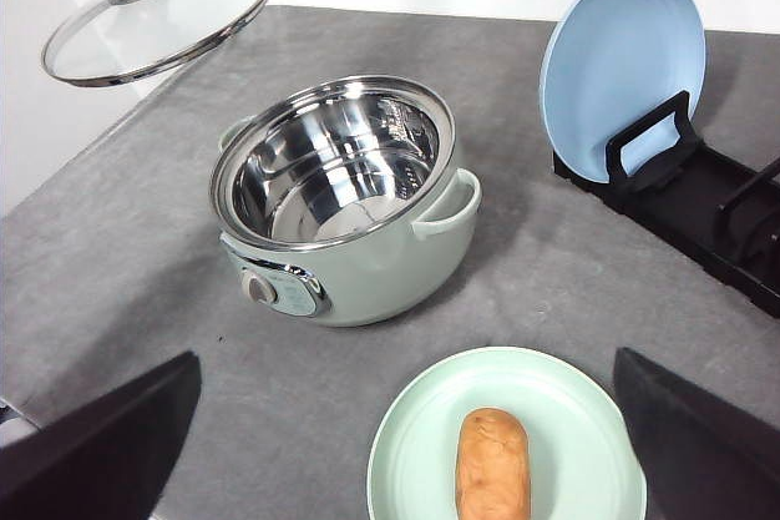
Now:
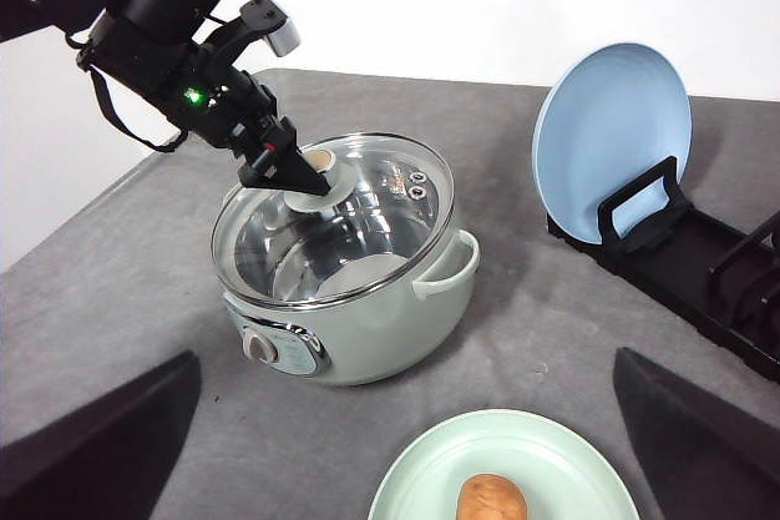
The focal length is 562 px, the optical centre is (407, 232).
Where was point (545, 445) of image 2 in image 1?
[545, 382]
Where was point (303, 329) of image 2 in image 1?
[302, 270]
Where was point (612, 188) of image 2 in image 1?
[621, 125]
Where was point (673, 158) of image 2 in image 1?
[685, 93]
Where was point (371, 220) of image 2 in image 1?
[371, 161]
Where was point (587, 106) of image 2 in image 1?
[597, 37]
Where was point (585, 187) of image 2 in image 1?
[593, 124]
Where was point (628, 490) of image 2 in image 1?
[626, 423]
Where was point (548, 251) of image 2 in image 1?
[554, 191]
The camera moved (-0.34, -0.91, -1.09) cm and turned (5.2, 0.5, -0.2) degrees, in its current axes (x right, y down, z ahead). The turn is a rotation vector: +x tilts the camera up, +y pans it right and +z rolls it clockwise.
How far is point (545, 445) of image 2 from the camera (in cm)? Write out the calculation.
In image 1: (545, 382)
Lens distortion: small
With the camera's turn undone = (545, 382) rotated by (-5.2, -0.5, 0.2) degrees = (543, 438)
Shift in y = 438 - 445 = -7 px, too small to triangulate
Estimated depth ≈ 45.9 cm
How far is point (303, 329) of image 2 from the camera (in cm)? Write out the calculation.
In image 1: (302, 270)
Lens distortion: small
With the camera's turn undone = (302, 270) rotated by (-5.2, -0.5, 0.2) degrees = (296, 321)
Shift in y = 321 - 329 = -8 px, too small to triangulate
Estimated depth ≈ 47.0 cm
